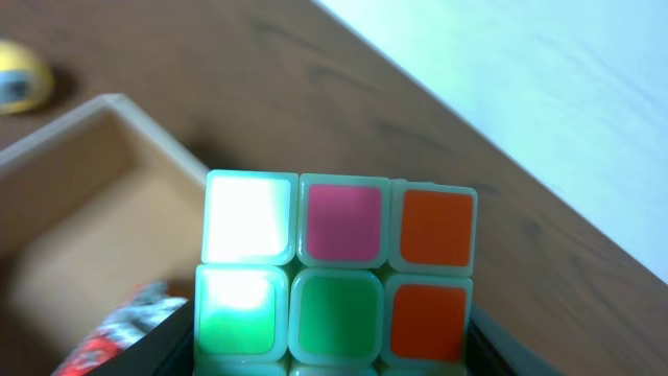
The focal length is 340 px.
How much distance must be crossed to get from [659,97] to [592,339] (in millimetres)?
271

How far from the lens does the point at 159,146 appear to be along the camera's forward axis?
9.04 inches

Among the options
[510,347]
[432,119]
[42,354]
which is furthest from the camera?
[432,119]

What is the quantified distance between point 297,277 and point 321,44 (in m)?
0.424

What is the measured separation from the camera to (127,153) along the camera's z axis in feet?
0.921

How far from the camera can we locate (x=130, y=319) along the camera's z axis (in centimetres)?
22.0

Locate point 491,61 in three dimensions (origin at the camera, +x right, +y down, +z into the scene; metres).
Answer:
(0.182, -0.143, 0.383)

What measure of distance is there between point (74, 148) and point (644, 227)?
0.599 m

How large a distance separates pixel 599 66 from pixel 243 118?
1.181 ft

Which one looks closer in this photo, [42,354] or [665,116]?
[42,354]

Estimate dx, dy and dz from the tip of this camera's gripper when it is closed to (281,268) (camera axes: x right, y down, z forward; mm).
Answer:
(-10, -18, -26)

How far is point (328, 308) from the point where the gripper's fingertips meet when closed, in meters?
0.029

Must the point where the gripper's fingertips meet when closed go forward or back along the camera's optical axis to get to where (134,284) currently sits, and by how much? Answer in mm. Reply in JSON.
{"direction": "forward", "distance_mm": 178}

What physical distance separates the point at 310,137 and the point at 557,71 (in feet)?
0.886

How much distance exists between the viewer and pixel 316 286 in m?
0.067

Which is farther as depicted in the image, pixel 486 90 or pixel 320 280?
pixel 486 90

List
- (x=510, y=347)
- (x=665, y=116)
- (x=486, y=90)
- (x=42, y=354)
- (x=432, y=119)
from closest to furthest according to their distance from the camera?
(x=510, y=347) → (x=42, y=354) → (x=665, y=116) → (x=486, y=90) → (x=432, y=119)

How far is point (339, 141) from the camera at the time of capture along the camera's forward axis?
0.390 metres

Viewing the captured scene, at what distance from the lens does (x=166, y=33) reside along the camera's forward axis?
1.232ft

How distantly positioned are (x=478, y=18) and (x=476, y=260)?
265mm

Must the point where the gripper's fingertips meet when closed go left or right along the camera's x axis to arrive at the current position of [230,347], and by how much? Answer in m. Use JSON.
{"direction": "left", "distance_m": 0.020}

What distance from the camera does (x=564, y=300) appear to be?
39.8 centimetres

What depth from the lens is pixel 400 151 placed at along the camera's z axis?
410 millimetres

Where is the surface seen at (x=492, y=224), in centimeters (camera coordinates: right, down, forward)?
(19.5, 4.5, 40.9)

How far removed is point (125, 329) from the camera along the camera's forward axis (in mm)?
216

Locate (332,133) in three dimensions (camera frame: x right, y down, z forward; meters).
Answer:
(0.002, -0.061, 0.391)

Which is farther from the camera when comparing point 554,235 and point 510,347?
point 554,235
